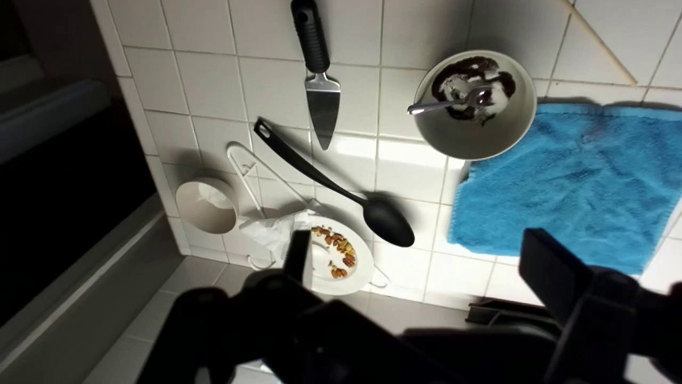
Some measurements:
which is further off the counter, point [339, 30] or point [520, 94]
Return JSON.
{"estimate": "point [520, 94]"}
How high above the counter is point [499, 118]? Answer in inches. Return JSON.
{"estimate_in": 0.8}
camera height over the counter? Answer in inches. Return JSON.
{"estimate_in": 21.4}
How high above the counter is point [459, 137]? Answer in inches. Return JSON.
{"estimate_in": 1.3}
